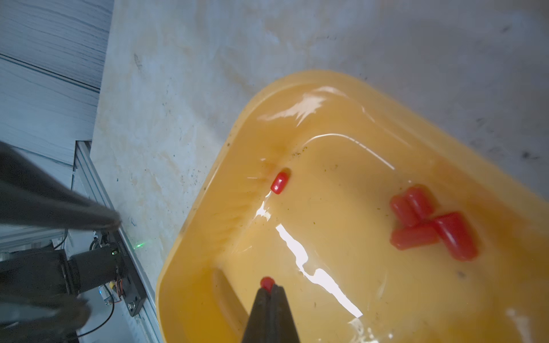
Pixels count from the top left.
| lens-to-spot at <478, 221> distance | 101 mm |
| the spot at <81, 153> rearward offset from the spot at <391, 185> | 350 mm |
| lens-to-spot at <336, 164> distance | 140 mm |
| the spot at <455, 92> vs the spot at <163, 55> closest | the spot at <455, 92> |
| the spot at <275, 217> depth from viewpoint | 173 mm |
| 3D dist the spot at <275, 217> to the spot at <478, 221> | 128 mm |
